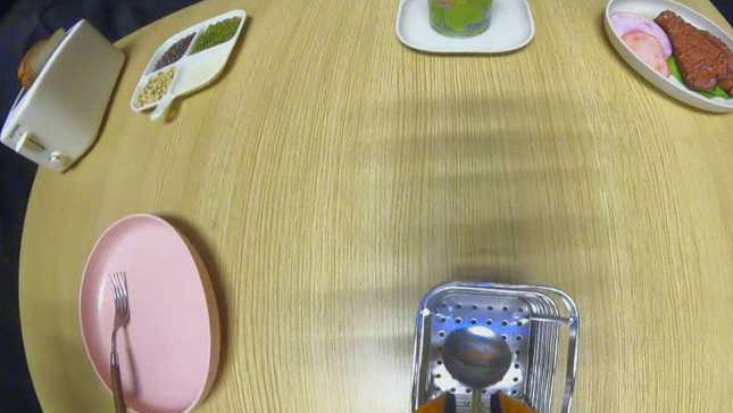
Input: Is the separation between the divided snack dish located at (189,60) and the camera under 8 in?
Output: No.
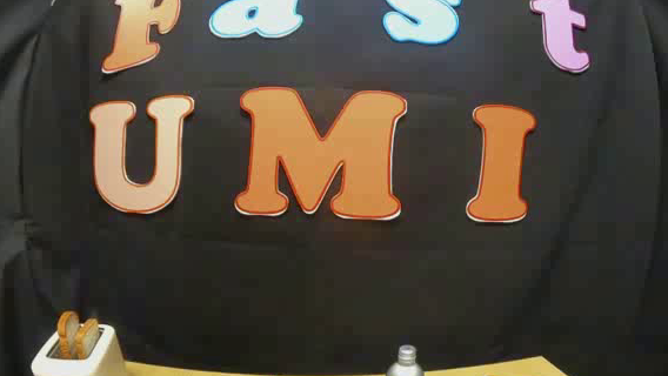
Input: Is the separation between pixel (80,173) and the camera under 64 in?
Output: Yes.
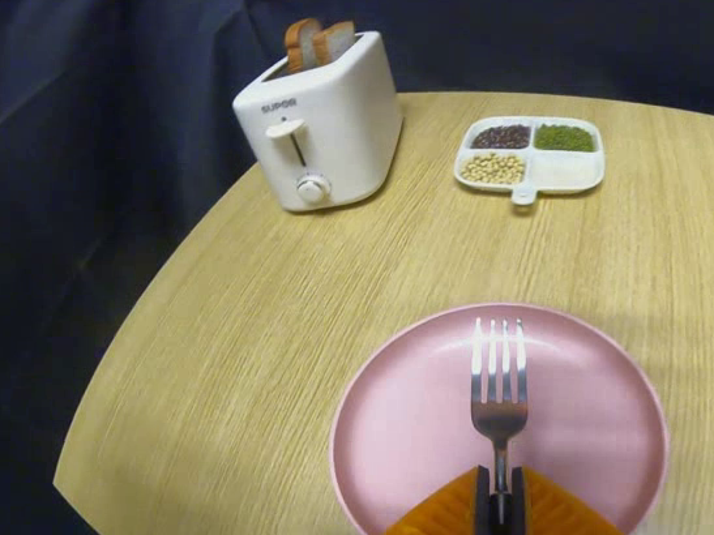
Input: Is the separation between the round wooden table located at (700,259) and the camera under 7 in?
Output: No.
